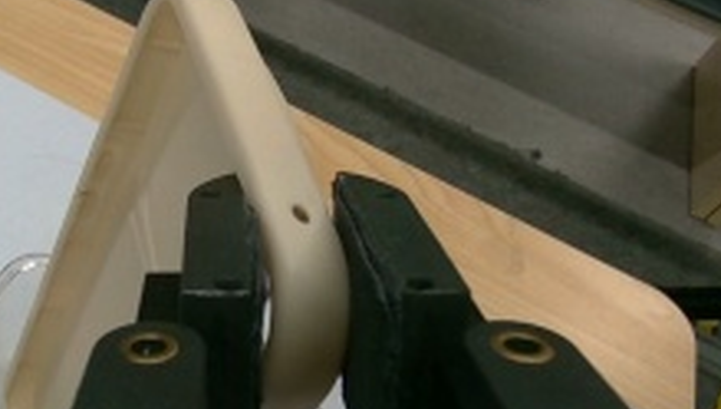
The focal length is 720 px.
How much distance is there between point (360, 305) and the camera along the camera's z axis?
0.086 meters

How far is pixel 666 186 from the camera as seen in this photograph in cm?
156.5

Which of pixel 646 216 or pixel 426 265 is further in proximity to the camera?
pixel 646 216

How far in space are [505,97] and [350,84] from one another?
0.348m

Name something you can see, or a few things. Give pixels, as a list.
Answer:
- tray (169, 173)

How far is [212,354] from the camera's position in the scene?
7.4cm

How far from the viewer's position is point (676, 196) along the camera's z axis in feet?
5.099

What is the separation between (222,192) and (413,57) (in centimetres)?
151.2

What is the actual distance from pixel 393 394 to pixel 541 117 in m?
1.560

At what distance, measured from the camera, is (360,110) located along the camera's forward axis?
1410 mm

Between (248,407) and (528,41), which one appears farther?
(528,41)

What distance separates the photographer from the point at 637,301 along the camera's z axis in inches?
15.62

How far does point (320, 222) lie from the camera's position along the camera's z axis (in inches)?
3.72

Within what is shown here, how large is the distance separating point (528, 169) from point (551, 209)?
0.096m

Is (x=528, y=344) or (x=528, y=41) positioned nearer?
(x=528, y=344)

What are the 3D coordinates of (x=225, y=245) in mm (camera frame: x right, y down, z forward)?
(-16, 5, 82)

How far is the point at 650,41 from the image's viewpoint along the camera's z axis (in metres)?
1.934

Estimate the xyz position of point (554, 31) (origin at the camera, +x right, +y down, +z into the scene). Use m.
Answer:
(0.454, -0.417, 1.821)
